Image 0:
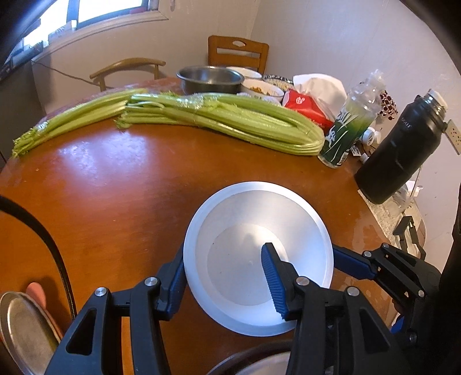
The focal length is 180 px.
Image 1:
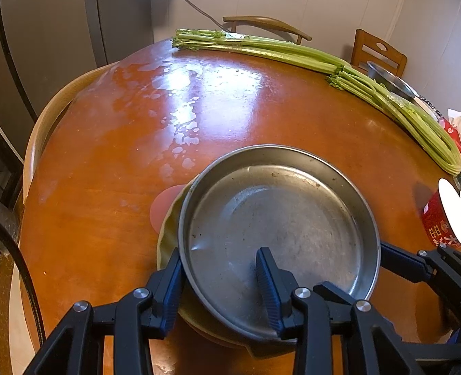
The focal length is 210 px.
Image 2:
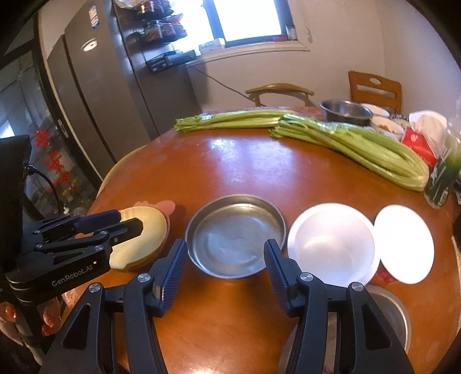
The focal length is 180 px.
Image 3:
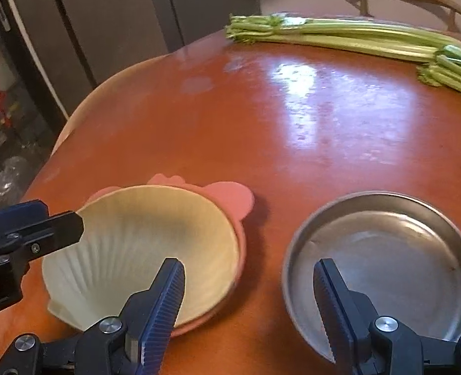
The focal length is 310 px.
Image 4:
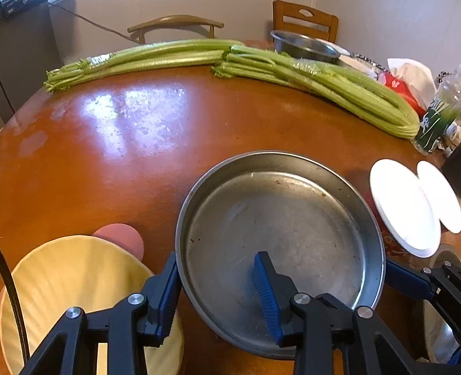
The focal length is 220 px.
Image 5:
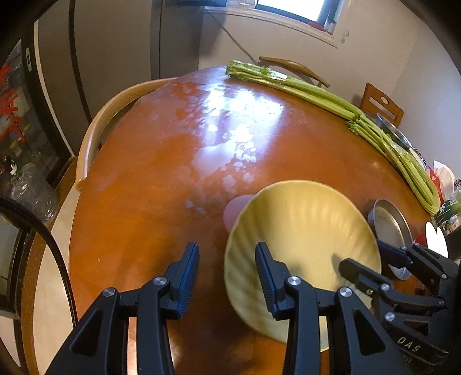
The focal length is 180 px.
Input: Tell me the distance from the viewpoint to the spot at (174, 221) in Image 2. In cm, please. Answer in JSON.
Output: {"answer_cm": 29.6}
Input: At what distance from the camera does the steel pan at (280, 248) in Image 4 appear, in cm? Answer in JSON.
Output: {"answer_cm": 13.6}
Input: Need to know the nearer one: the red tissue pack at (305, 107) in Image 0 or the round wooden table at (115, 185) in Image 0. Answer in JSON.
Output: {"answer": "round wooden table"}
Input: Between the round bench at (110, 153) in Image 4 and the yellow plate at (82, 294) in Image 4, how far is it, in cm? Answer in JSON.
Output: {"answer_cm": 15.9}
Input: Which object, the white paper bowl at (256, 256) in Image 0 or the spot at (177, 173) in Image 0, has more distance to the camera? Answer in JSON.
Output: {"answer": "spot at (177, 173) in Image 0"}
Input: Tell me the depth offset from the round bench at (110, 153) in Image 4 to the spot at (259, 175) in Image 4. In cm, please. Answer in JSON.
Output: {"answer_cm": -5.5}
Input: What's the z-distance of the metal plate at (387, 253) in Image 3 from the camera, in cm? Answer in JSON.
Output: {"answer_cm": 19.8}
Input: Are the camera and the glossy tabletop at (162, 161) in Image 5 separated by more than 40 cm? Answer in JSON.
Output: {"answer": false}
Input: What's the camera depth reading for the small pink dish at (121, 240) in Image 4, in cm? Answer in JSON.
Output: {"answer_cm": 13.5}
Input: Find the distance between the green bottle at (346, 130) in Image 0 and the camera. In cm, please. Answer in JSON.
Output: {"answer_cm": 25.1}
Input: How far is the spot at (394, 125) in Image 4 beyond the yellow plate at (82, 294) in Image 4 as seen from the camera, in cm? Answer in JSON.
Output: {"answer_cm": 19.6}
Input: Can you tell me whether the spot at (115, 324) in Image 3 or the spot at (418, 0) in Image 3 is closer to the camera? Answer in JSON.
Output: {"answer": "spot at (115, 324) in Image 3"}
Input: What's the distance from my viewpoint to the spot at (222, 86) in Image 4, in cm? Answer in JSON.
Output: {"answer_cm": 32.3}
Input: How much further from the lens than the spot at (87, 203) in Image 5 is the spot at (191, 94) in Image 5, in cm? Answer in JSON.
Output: {"answer_cm": 14.4}
